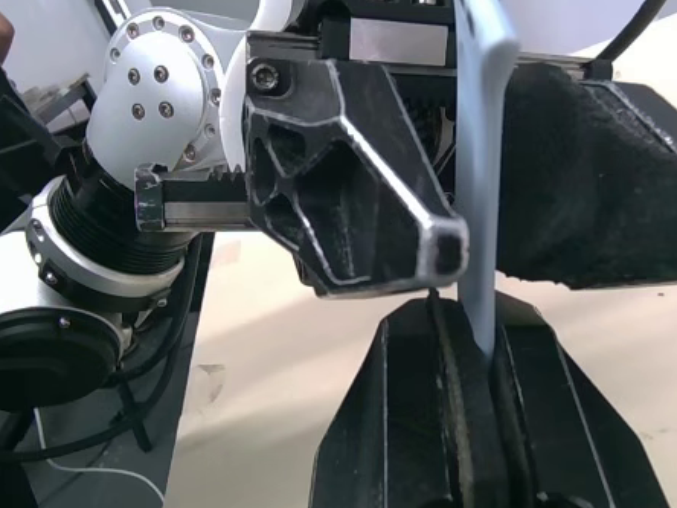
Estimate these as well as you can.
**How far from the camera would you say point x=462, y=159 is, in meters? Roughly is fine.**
0.07 meters.

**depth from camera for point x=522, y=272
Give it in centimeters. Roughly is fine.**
8 centimeters.

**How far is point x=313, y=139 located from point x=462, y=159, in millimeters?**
18 millimeters.

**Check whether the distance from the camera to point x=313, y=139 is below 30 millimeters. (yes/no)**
No.

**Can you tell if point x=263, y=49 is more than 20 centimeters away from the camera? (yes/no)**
No.

